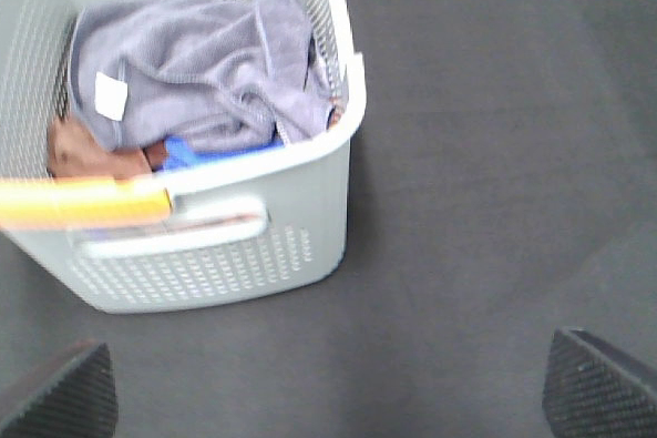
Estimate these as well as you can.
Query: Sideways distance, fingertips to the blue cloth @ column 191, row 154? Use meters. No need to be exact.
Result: left 0.11 meters
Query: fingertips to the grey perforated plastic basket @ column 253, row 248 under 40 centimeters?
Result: yes
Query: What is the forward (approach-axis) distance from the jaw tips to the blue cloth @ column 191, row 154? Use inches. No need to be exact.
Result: 15 inches
